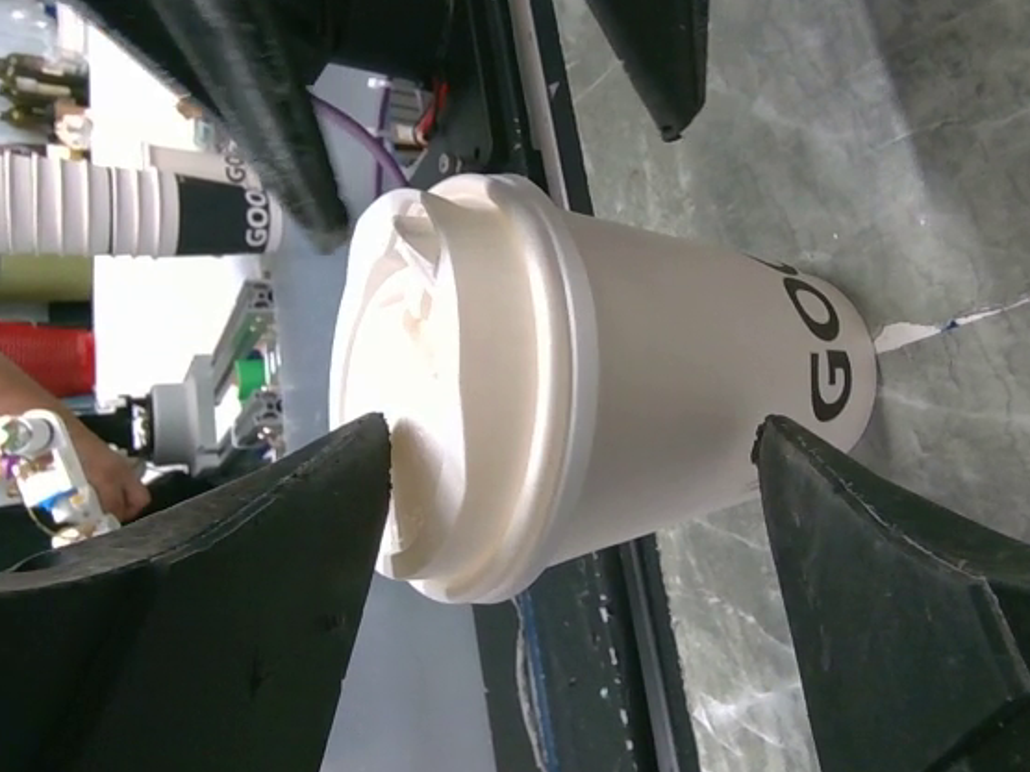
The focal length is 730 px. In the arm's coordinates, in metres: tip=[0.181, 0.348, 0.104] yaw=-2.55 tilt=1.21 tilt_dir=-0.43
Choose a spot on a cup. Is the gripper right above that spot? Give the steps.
Cup: at (573, 373)
Where the gripper would land: (575, 430)
Error right in the picture ≈ 0.025 m
Error up in the picture ≈ 0.012 m
Picture right, in the arm's axes = (cos(yaw), sin(yaw)) = (cos(-2.55), sin(-2.55)) = (-0.830, -0.558)
Picture up, in the arm's axes = (-sin(yaw), cos(yaw)) = (0.558, -0.830)
Move = error right × picture right + error up × picture up = 0.025 × (-0.830, -0.558) + 0.012 × (0.558, -0.830) = (-0.014, -0.024) m
New position = tip + move = (0.181, 0.348) + (-0.014, -0.024) = (0.167, 0.324) m
Length of the move = √((-0.014)² + (-0.024)²) = 0.028 m
Lined up (within 0.02 m)? 0.028 ≥ 0.02, so no
